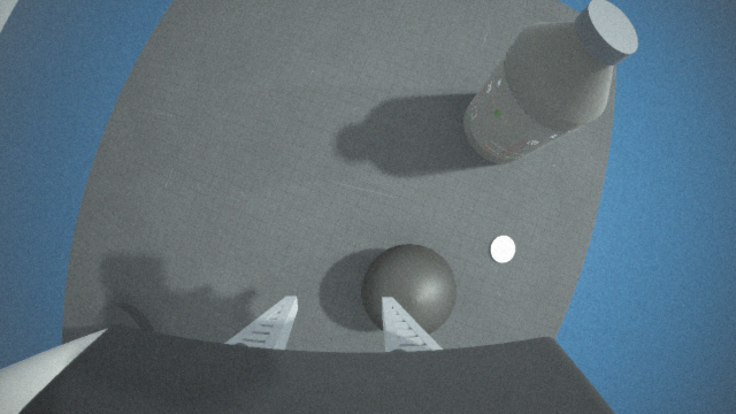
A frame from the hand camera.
What's the z-distance of the ball @ column 411, row 285 from the camera? Reply in plain English. Answer: Close to 18.3 centimeters.
Does the surface at column 554, row 33 appear closer to the camera than the coin @ column 503, row 248 in this picture? Answer: yes
depth of the surface at column 225, row 207
Reply in plain English. Answer: That's 25.6 centimeters.
Tell which is farther away: the bottle @ column 549, row 83 or the surface at column 306, row 321. Reply in plain English. Answer: The surface at column 306, row 321 is more distant.
In this image, which is closer: the surface at column 388, row 259 or the surface at column 185, row 200? Reply in plain English. Answer: the surface at column 388, row 259
what is distance of the surface at column 119, row 107 to the camera
Reply in plain English. Answer: About 26.9 centimeters from the camera.
